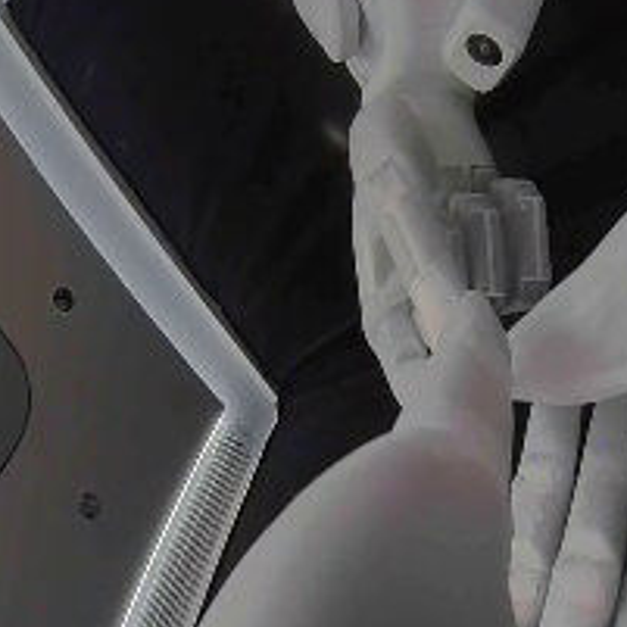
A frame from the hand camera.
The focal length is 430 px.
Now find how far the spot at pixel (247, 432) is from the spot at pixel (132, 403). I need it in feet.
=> 1.6 ft
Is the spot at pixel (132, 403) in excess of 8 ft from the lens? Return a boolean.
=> false
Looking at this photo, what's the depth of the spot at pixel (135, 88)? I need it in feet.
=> 4.8 ft
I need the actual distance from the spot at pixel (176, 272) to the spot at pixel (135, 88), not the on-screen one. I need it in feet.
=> 1.9 ft
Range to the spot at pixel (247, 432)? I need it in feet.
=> 5.6 ft
